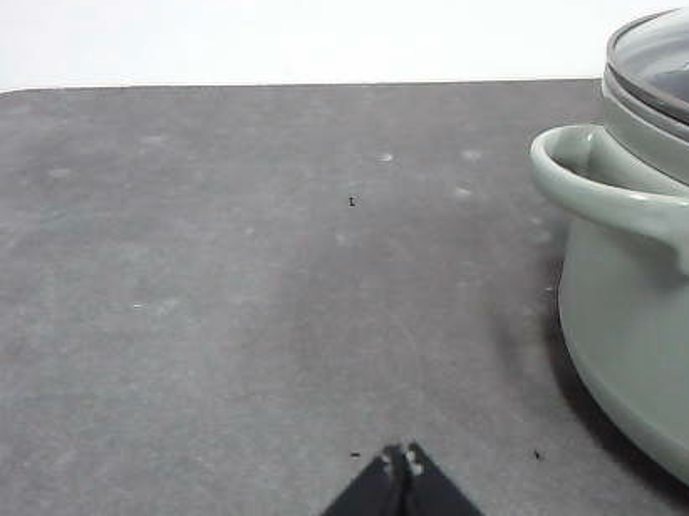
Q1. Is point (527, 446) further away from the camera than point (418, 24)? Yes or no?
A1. No

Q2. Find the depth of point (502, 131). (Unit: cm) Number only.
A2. 63.2

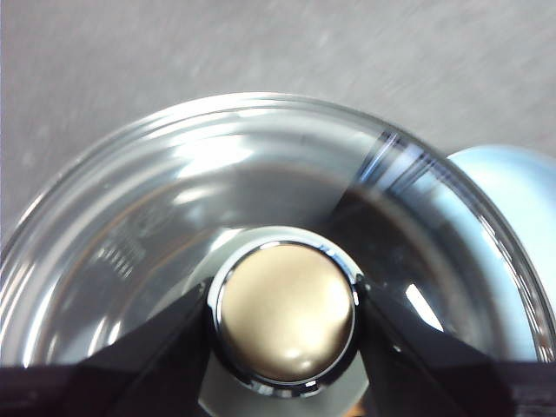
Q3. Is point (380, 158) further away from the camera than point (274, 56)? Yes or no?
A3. No

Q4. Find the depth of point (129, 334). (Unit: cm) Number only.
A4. 9.1

